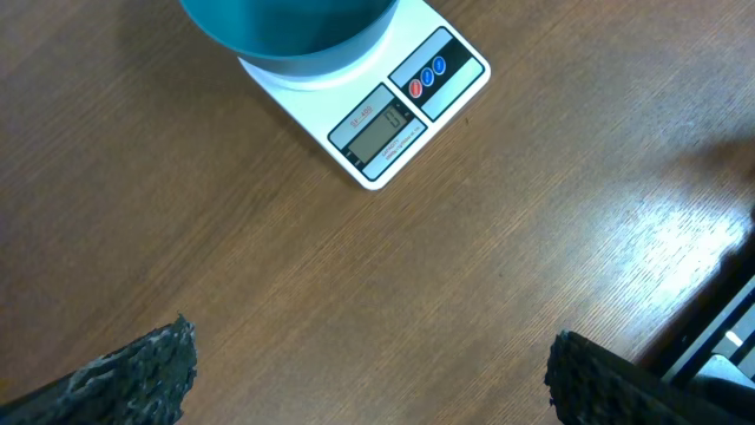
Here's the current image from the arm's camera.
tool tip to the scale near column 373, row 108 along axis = 26 cm
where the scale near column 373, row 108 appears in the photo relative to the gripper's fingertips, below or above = above
